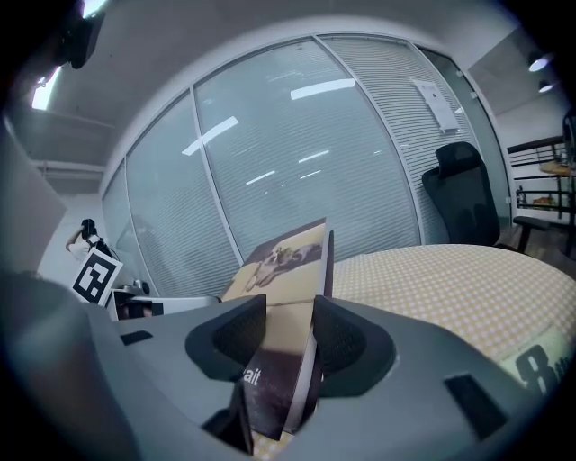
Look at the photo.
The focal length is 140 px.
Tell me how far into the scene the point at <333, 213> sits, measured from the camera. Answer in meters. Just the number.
0.701

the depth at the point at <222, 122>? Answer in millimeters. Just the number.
692

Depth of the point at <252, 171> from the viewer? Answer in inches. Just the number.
28.3

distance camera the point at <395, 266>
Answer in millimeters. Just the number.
387

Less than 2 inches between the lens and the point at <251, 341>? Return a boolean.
False

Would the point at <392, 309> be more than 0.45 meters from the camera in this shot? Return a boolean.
False

